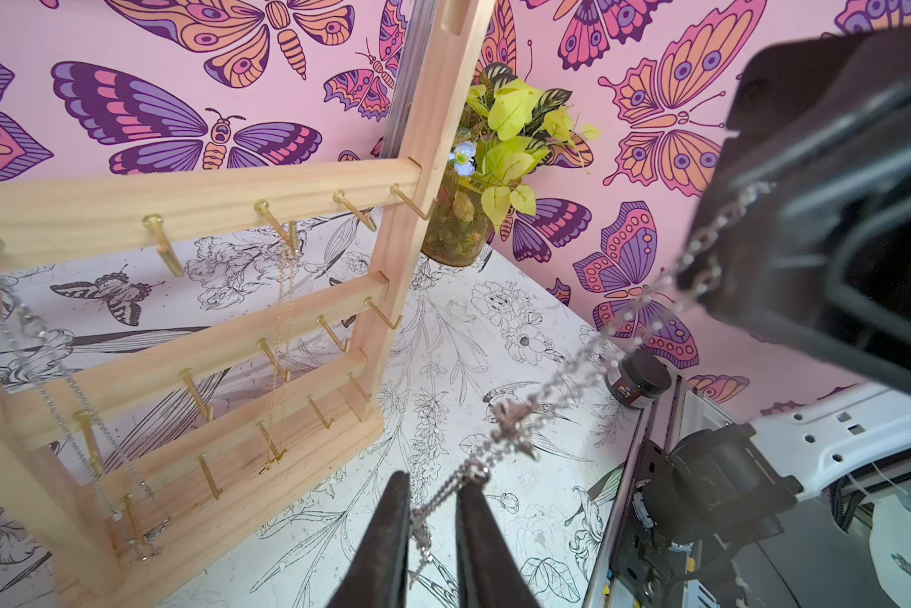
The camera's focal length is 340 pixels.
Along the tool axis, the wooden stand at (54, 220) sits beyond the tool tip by 0.047m.
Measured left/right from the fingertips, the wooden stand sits 0.124m left.
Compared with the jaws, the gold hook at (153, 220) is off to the left.
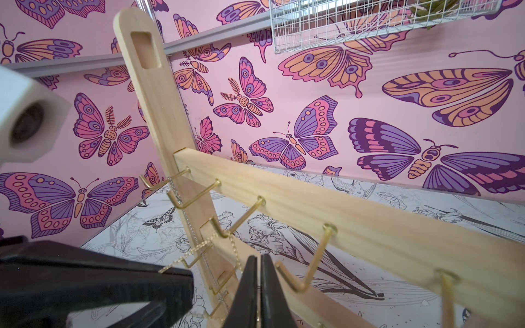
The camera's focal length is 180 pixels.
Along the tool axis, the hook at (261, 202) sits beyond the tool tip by 0.025m.
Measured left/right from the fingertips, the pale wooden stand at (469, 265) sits 0.066m right.
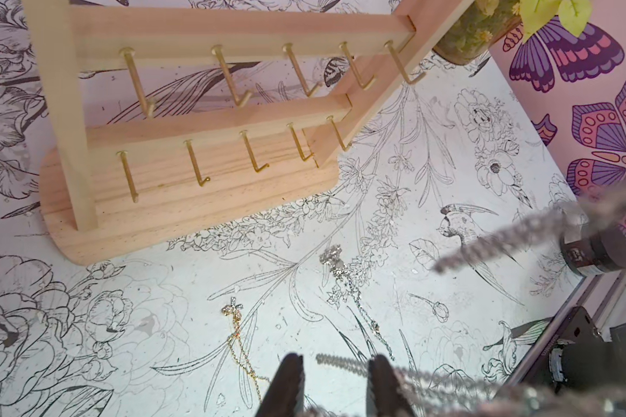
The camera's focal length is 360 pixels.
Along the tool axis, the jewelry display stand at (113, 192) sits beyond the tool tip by 0.177m.
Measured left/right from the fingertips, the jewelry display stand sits 0.171m left.
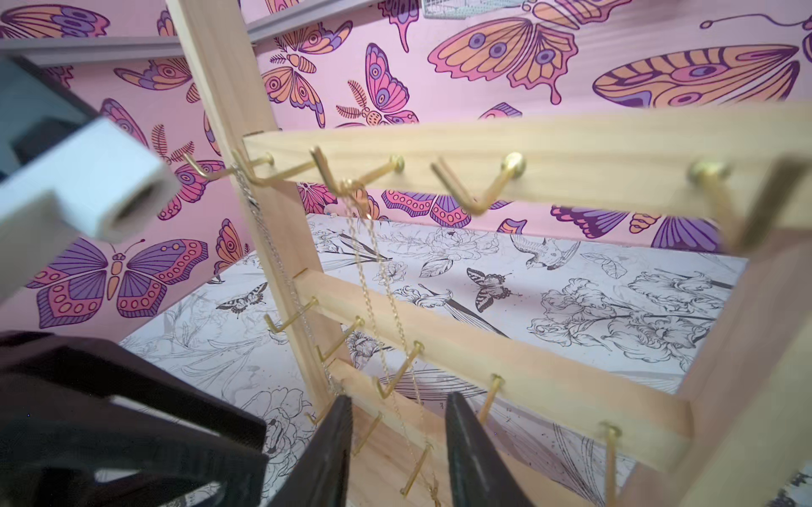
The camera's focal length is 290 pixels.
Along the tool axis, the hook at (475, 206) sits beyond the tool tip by 0.018m.
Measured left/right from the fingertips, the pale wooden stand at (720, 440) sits 0.087m right.
